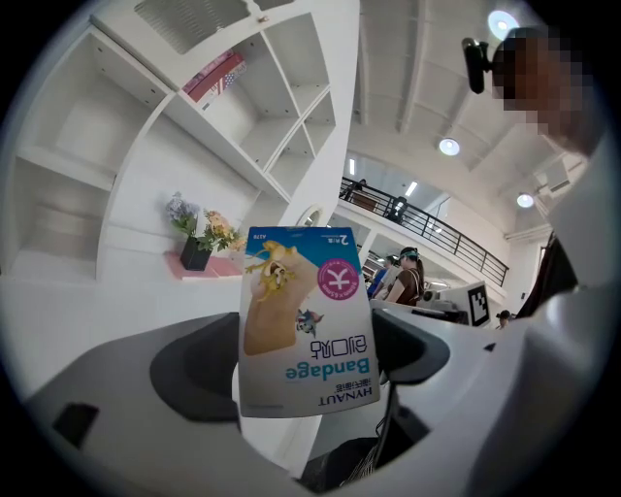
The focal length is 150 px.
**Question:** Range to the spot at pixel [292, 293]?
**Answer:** 3.9 inches.

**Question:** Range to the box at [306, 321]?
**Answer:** 3.6 inches.

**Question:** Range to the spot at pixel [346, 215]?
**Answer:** 167.6 inches.

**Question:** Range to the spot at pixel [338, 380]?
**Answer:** 2.9 inches.

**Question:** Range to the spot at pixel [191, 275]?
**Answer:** 19.3 inches.

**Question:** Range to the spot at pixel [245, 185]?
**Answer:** 30.5 inches.

